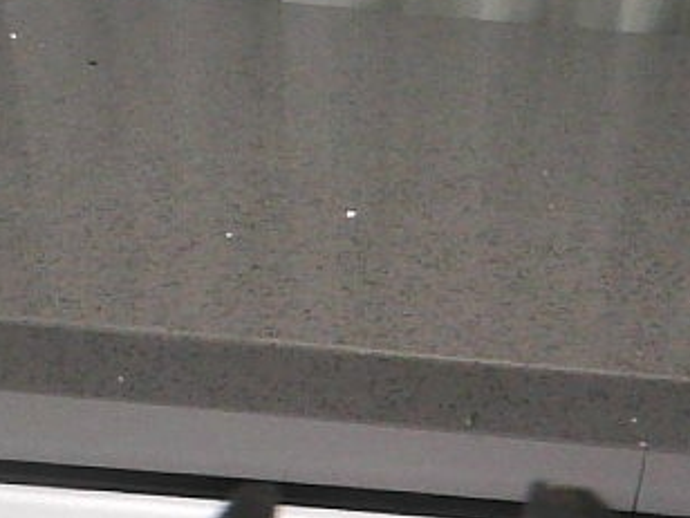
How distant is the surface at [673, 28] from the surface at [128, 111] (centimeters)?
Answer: 56.6 cm.
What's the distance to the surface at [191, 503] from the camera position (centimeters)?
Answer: 55.6 cm.
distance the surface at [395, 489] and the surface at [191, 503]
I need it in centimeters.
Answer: 10.3 cm.
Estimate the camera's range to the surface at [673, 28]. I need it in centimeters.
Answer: 107.7 cm.
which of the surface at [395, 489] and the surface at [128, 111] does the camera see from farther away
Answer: The surface at [128, 111].
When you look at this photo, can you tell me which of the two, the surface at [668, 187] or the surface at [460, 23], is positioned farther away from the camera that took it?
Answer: The surface at [460, 23].
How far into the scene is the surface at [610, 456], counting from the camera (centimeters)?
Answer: 52.4 cm.
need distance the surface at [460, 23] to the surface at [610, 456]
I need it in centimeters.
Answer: 63.6 cm.
